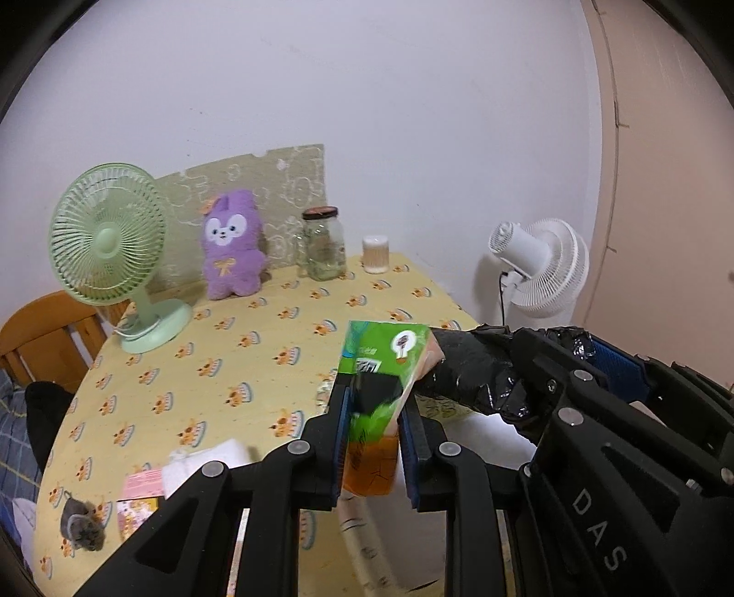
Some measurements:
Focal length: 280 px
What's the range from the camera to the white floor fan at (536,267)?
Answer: 628 mm.
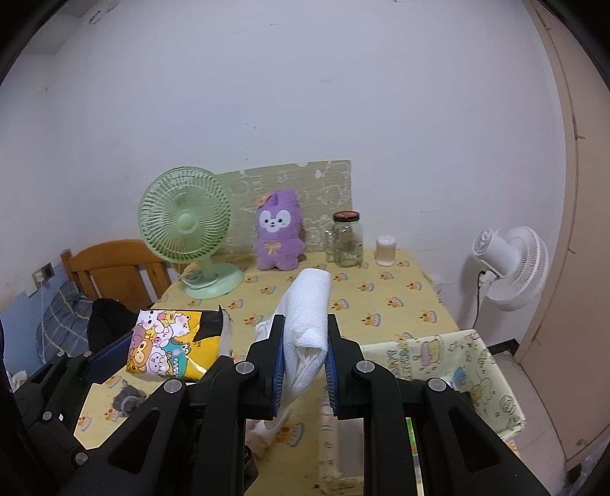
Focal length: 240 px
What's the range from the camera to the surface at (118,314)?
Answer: 708 mm.
